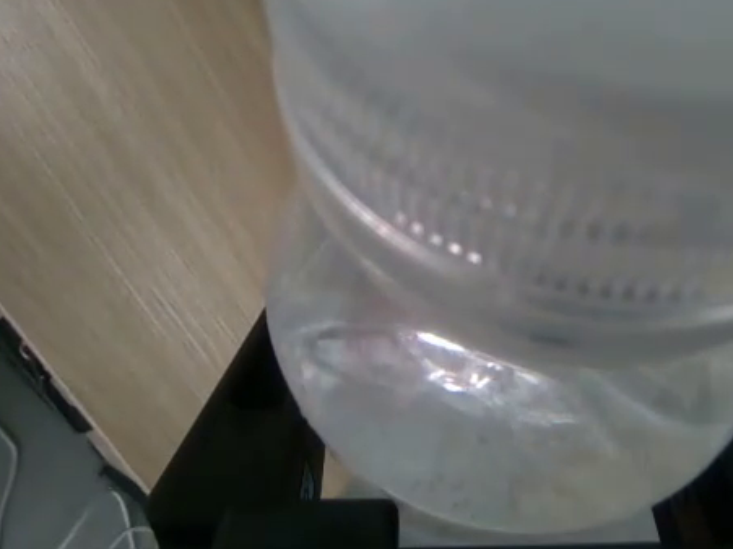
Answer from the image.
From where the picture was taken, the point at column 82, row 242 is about 36 centimeters away.
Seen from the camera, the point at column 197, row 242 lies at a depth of 39 centimeters.
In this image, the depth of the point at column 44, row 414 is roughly 95 centimeters.
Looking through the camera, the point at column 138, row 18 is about 34 centimeters away.
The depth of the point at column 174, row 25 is 34 centimeters.
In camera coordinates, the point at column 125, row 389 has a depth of 37 centimeters.
